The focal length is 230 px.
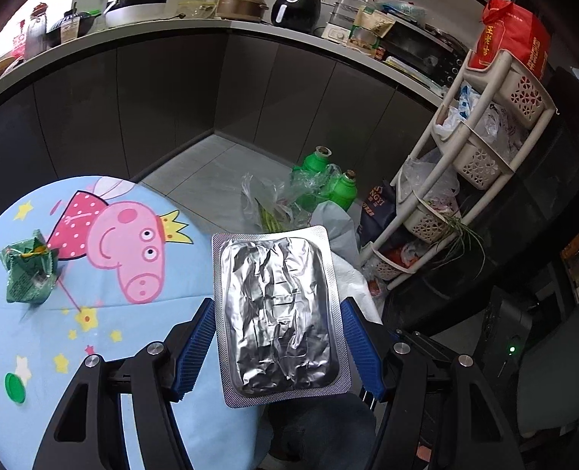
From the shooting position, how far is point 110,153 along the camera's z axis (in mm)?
722

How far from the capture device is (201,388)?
170 millimetres

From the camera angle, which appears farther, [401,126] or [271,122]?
[271,122]

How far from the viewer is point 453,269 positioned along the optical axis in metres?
0.662

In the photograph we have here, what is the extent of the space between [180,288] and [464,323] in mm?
1332

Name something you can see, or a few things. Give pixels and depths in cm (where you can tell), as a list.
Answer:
- silver foil blister pack (280, 317): 11.0 cm
- white tiered basket rack (483, 153)
- small green bottle cap (15, 388)
- crumpled green wrapper (29, 272)

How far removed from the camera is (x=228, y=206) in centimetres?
107.6

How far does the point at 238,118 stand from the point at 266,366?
1.437 meters

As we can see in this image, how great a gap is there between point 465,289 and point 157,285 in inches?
28.78

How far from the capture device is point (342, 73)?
2.909 ft

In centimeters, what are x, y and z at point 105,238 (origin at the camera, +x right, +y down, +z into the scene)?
(-23.1, 0.1, 22.8)

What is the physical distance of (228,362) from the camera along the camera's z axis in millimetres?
99

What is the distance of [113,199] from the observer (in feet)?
0.865

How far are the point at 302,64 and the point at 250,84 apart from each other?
329 mm

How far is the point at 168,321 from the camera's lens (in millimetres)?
201

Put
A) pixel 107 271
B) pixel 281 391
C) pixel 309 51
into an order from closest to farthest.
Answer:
pixel 281 391, pixel 107 271, pixel 309 51

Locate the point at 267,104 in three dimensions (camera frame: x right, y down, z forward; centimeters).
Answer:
(-11.4, -72.5, 114.4)

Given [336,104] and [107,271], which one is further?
[336,104]
